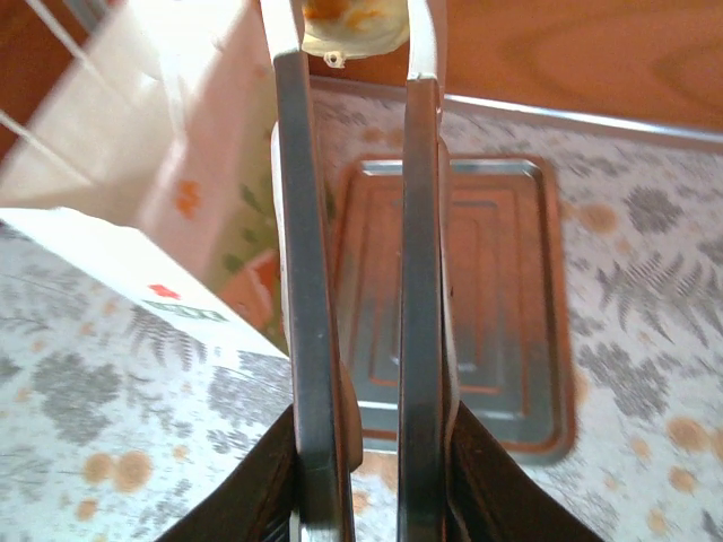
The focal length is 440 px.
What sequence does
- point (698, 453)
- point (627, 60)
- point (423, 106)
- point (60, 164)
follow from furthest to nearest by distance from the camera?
point (627, 60) → point (698, 453) → point (60, 164) → point (423, 106)

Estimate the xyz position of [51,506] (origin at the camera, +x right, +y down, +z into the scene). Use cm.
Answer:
(-31.9, 23.6, 44.5)

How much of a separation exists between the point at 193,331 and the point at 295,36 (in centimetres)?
40.9

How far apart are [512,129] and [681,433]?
38.2cm

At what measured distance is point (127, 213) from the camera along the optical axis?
1.222ft

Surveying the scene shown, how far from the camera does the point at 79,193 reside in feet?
1.077

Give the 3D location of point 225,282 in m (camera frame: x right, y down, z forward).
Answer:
(-0.103, 0.006, 0.330)

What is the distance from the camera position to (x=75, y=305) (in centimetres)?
54.6

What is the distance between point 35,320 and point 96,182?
12.46 inches

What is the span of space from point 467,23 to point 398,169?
0.628 ft

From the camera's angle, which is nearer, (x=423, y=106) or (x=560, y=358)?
(x=423, y=106)

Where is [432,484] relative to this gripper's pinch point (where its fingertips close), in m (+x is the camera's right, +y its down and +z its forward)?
(0.008, -0.001, -0.032)

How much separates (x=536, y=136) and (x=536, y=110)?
50mm

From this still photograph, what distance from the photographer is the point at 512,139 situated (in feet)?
1.817

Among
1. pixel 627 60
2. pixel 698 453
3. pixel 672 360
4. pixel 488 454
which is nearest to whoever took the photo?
pixel 488 454

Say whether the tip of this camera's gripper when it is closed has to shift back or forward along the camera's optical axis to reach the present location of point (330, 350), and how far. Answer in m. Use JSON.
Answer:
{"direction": "back", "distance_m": 0.020}

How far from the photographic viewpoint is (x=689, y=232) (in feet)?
1.529

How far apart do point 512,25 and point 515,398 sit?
0.420 metres

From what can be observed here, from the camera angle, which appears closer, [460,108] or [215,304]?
[215,304]

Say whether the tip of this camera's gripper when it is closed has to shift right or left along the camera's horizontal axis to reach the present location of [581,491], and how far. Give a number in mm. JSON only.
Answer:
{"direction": "right", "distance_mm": 188}

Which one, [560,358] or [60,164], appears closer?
[60,164]

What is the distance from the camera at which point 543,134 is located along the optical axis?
21.62 inches

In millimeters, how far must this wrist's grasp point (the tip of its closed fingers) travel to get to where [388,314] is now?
383

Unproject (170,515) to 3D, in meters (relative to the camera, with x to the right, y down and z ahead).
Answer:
(-0.188, 0.234, 0.424)

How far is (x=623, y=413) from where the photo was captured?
401 mm

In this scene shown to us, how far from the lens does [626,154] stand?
519 mm

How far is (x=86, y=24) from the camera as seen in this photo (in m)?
0.720
